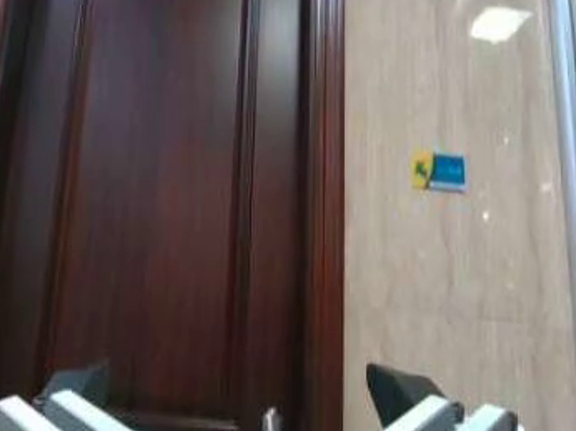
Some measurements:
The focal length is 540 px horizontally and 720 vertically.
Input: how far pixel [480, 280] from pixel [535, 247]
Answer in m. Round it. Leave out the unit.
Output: 0.14
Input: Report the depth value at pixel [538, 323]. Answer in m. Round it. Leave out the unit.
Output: 1.19
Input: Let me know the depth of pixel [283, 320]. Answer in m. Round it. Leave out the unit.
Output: 1.19
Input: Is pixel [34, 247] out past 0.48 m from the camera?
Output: Yep
